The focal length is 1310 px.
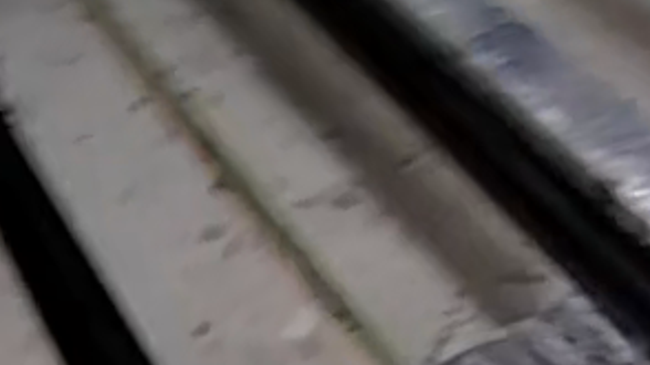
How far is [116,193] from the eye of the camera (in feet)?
6.080

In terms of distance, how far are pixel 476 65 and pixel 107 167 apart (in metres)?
1.104

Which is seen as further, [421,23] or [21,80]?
[21,80]

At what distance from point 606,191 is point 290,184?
114.0 cm

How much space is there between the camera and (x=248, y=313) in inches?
69.77

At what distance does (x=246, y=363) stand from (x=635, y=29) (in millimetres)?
892

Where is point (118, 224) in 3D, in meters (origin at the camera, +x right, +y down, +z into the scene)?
(-0.286, 0.058, 1.804)

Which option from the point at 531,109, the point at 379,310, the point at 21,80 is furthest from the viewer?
the point at 21,80

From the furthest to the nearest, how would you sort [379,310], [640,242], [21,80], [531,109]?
1. [21,80]
2. [379,310]
3. [531,109]
4. [640,242]

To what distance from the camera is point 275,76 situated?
2.109m

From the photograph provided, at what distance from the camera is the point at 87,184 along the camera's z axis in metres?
1.848

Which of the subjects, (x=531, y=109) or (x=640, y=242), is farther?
(x=531, y=109)

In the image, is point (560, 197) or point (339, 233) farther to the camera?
point (339, 233)

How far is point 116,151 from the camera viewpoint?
6.217 ft

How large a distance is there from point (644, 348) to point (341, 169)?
1.295 metres

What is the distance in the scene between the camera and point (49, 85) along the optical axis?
1.943 m

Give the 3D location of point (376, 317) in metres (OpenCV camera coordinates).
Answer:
(0.067, 0.173, 1.690)

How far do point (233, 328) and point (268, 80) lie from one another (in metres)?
0.487

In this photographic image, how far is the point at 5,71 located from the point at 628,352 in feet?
4.803

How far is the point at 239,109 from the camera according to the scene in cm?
197.4

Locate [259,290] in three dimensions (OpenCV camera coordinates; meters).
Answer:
(-0.089, 0.148, 1.788)

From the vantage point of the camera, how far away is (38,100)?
193.4 centimetres

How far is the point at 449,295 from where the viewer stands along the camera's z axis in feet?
5.674
